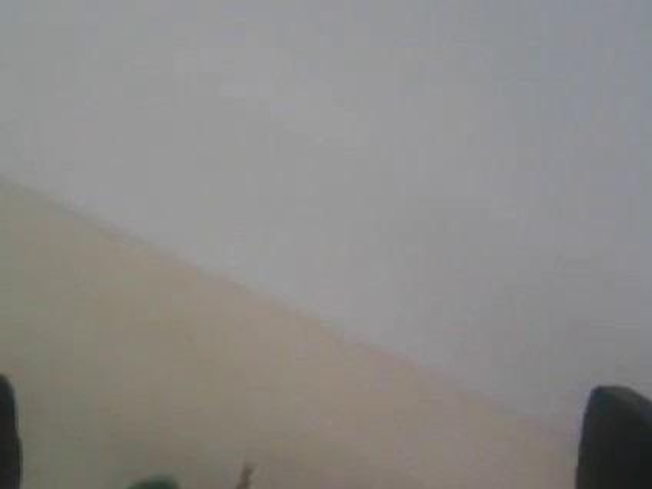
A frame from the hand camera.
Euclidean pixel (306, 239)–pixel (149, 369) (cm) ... 15.5
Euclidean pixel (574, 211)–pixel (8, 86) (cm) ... 40.7
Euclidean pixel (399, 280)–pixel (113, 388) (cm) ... 23.2
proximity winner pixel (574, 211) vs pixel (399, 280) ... pixel (574, 211)
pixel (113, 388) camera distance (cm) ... 51.0
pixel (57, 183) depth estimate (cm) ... 60.0
